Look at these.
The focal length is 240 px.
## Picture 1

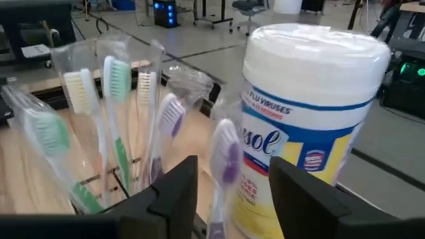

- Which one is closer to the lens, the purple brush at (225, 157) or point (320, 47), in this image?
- The purple brush at (225, 157) sits closer.
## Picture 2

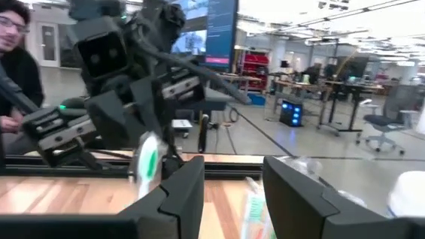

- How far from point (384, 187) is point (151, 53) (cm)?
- 325.8 centimeters or so.
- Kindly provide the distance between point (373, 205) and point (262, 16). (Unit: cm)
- My estimate is 412.9 centimeters.
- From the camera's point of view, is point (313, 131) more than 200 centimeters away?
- Yes.
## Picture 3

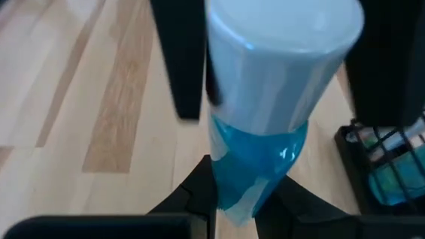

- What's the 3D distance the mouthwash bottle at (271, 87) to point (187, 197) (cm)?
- Looks like 4.0 centimeters.
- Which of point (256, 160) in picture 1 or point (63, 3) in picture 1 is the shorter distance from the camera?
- Going with point (256, 160) in picture 1.
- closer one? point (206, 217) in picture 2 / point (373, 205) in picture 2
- Point (206, 217) in picture 2 is nearer the lens.
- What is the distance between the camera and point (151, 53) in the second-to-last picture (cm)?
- 25.7 centimeters, roughly.
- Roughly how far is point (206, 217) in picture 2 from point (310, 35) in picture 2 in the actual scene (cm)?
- ~544.6 centimeters
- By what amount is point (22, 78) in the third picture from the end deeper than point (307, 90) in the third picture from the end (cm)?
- The gap is 230.2 centimeters.
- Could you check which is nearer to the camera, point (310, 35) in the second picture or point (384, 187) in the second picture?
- Point (384, 187) in the second picture, it seems.
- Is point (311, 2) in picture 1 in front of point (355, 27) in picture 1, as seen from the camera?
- No.
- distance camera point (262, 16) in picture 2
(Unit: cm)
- It's roughly 512.5 centimeters from the lens.
